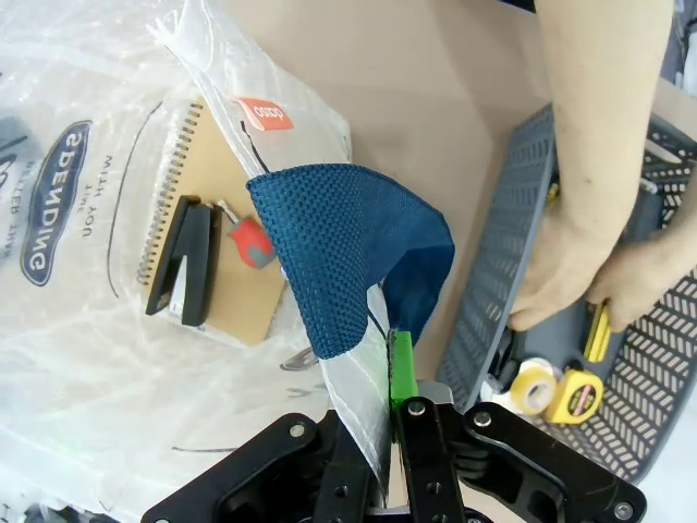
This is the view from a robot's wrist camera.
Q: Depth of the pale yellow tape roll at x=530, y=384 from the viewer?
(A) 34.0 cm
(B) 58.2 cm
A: (A) 34.0 cm
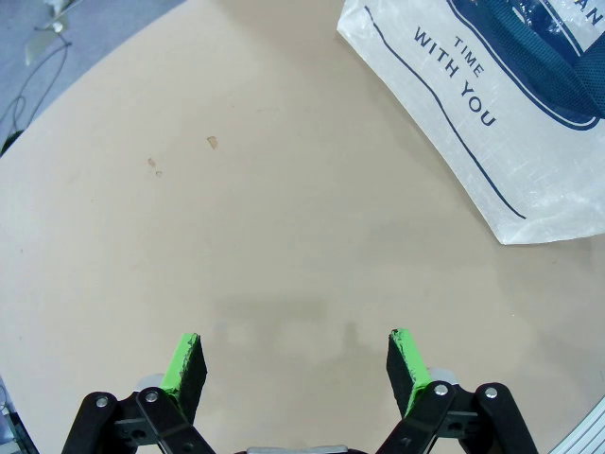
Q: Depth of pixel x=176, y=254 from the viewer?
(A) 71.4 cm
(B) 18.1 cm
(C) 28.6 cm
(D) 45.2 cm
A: (C) 28.6 cm
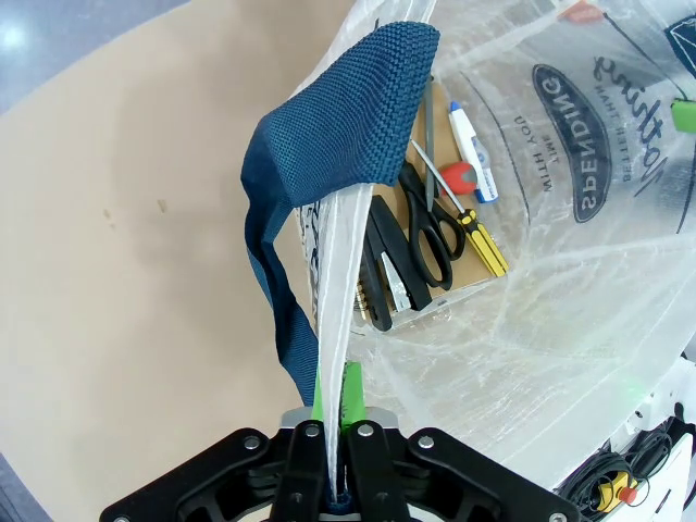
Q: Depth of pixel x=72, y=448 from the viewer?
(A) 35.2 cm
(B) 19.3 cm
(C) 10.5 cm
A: (A) 35.2 cm
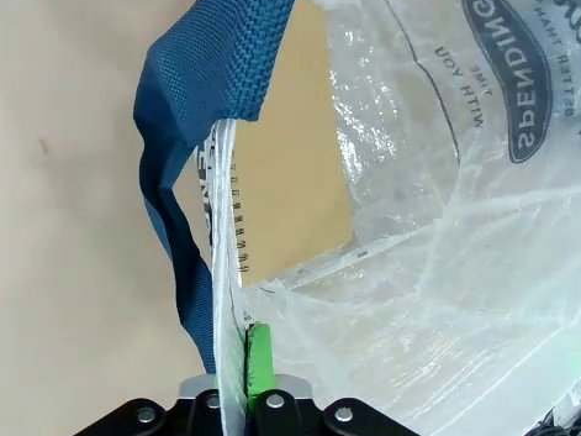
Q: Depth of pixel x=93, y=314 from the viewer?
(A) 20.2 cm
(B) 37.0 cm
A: (B) 37.0 cm
